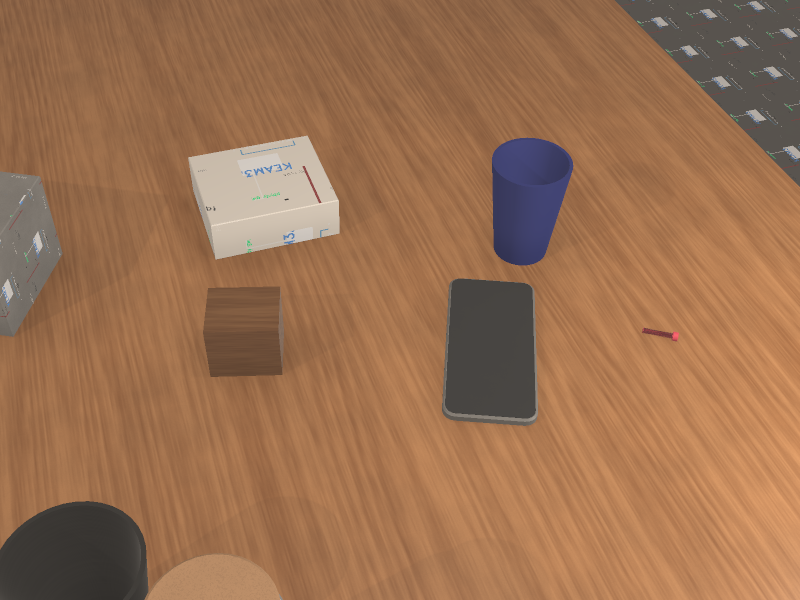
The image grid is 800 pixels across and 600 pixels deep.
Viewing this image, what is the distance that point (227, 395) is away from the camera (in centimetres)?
77.6

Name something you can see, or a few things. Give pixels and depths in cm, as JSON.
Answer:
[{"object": "block", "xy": [244, 331], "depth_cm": 75.4}, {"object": "cup", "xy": [526, 203], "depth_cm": 82.9}]

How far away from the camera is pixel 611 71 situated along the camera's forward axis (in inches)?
44.05

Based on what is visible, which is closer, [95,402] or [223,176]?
[95,402]

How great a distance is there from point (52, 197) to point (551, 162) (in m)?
0.47

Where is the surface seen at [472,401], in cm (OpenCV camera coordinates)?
(5.6, 7.8, 76.7)

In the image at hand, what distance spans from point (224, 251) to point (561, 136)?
377mm

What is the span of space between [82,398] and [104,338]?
0.06m

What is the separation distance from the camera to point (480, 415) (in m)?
0.76

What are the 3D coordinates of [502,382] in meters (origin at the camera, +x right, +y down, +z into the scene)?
(0.081, 0.065, 0.782)

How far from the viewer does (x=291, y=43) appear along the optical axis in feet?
3.75

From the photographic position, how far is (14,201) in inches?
31.42

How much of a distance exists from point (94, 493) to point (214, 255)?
256 mm

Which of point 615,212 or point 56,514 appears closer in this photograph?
point 56,514

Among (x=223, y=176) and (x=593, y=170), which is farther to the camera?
(x=593, y=170)

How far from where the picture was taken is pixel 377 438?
750 mm

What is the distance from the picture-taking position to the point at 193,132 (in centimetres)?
101.8

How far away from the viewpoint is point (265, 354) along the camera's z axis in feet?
2.54
